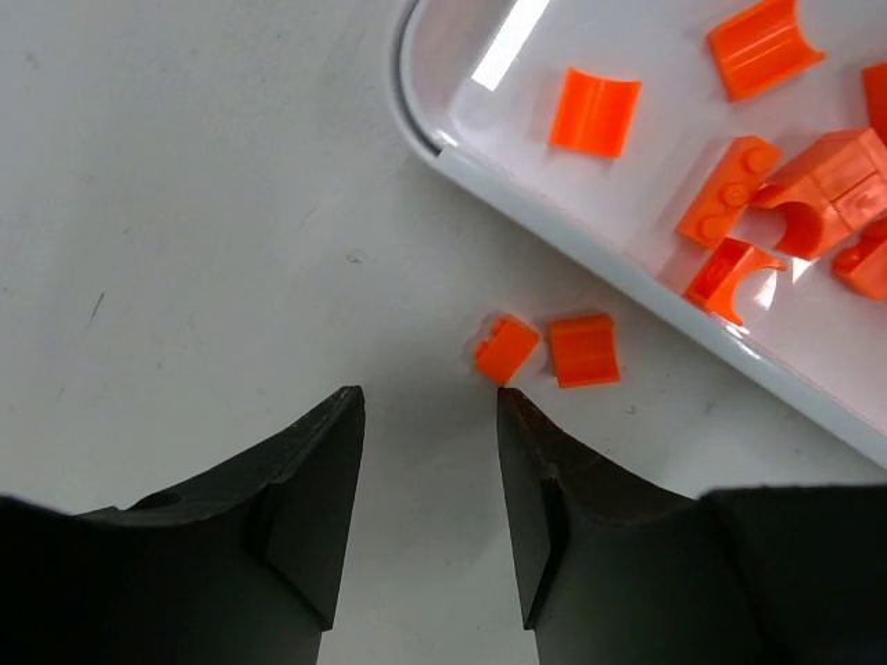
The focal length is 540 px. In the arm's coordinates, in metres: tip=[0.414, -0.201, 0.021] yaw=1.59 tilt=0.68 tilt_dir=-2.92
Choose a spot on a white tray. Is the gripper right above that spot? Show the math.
White tray: at (478, 68)
Where the gripper would land: (428, 394)
Offset right in the image ≈ 0.015 m
Offset up in the image ≈ 0.082 m
Image right, in the arm's axes = (cos(yaw), sin(yaw)) = (cos(1.59), sin(1.59)) = (-0.019, 1.000)
Image up, in the arm's axes = (-sin(yaw), cos(yaw)) = (-1.000, -0.019)
Move = offset right * image right + offset up * image up = 0.015 * (-0.019, 1.000) + 0.082 * (-1.000, -0.019) = (-0.082, 0.013) m
New position = tip + move = (0.414, -0.201) + (-0.082, 0.013) = (0.332, -0.188) m
Distance to move = sqrt((-0.082)^2 + 0.013^2) = 0.083 m
Lined up (within 0.02 m)? 0.083 >= 0.02, so no
